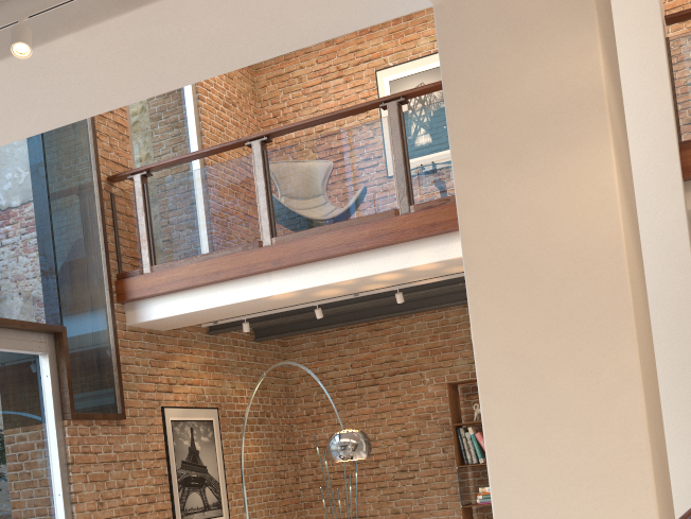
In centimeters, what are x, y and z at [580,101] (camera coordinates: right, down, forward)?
(64, -42, 264)

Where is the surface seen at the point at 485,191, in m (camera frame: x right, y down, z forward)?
(0.40, -0.19, 2.71)

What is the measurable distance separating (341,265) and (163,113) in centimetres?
318

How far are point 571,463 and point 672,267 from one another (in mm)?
3890

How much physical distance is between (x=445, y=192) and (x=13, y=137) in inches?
148

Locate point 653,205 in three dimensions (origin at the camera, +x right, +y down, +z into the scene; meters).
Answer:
(1.99, -0.34, 6.16)

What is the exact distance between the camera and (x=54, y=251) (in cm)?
729

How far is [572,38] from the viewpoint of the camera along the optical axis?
2676 millimetres

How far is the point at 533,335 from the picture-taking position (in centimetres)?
258

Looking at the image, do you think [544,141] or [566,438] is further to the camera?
[544,141]

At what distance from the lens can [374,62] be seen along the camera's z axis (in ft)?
34.8

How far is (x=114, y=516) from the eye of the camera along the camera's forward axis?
284 inches

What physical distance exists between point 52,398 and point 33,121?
12.5 ft

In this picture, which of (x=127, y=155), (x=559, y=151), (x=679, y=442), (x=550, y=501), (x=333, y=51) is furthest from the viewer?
(x=333, y=51)

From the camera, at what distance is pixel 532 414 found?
100 inches

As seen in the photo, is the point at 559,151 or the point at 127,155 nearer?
the point at 559,151

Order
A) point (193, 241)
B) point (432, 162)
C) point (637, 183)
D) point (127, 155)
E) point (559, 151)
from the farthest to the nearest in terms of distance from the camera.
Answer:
point (127, 155) > point (193, 241) > point (432, 162) > point (637, 183) > point (559, 151)

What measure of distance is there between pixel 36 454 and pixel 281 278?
7.54 ft

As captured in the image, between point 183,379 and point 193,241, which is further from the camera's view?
point 183,379

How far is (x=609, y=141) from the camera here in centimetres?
259

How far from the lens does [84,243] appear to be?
25.1 feet

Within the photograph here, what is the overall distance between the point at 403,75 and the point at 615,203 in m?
8.07

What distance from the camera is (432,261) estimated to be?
6.88 meters
